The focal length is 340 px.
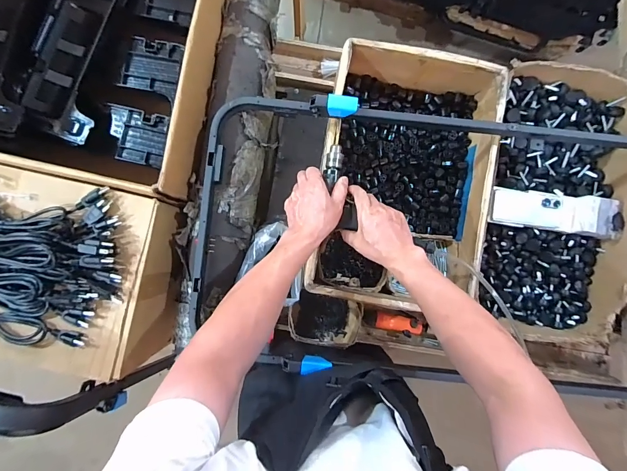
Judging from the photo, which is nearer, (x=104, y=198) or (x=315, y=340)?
(x=104, y=198)

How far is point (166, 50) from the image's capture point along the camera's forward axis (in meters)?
0.764

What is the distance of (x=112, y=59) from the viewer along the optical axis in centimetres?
74.5

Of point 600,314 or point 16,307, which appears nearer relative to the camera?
point 16,307

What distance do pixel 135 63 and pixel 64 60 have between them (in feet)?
0.460

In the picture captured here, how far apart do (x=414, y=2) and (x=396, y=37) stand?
0.504 ft

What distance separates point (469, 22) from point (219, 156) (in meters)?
1.383

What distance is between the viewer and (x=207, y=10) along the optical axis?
2.067 ft

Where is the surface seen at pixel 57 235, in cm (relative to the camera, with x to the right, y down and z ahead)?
(-44.3, 0.0, 58.1)

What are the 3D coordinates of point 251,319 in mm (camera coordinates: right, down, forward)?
(-87, 117, 469)

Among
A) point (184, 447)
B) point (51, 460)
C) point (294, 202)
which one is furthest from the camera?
point (51, 460)

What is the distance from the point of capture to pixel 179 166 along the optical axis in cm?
63.6

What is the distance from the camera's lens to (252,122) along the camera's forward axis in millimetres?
667

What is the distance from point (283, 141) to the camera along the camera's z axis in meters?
0.892

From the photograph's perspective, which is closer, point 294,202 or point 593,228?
point 294,202

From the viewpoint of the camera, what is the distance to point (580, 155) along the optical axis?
2.577ft

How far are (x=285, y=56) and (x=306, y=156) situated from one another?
0.267m

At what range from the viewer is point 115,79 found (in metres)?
0.758

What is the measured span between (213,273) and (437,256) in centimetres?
52.1

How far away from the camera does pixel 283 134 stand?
88.7 cm

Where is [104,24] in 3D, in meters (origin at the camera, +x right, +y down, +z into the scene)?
(-0.445, -0.448, 0.715)

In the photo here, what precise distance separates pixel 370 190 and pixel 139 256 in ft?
1.735

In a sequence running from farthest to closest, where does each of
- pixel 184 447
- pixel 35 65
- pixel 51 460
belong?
pixel 51 460
pixel 35 65
pixel 184 447
